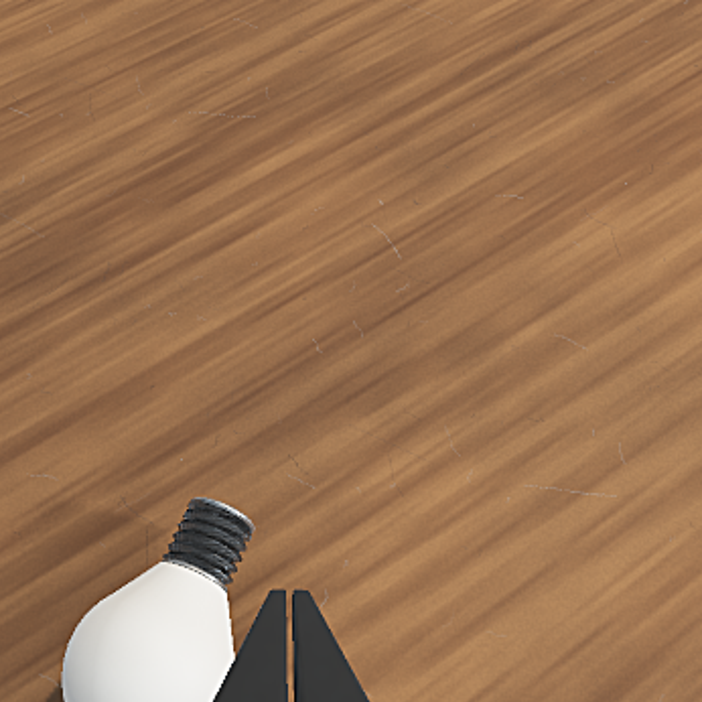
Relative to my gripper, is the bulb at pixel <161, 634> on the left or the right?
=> left
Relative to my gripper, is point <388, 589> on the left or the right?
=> right
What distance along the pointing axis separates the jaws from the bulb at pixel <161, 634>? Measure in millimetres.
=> about 44 millimetres
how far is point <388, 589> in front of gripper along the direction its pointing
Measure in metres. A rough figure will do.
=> about 0.08 metres
